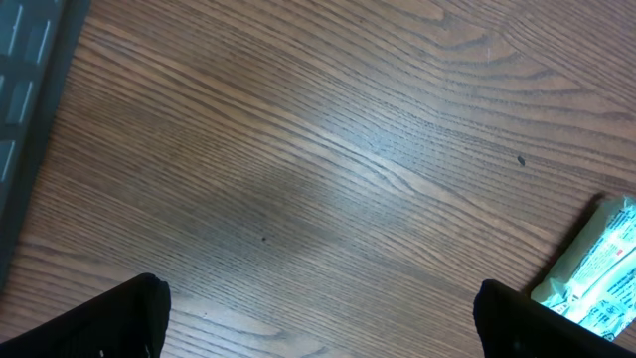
How far is pixel (168, 128) from me, looking through this camera in millimetres? 238
Pixel (481, 297) and pixel (479, 45): which one is nearer to the camera? pixel (481, 297)
Estimate the distance from the camera to pixel (372, 201). (Unit: millimetres) 259
From the camera, how far is pixel (16, 232) in millimetres? 237
Find the distance between pixel (277, 89) and the camera. (Unit: millimetres) 242
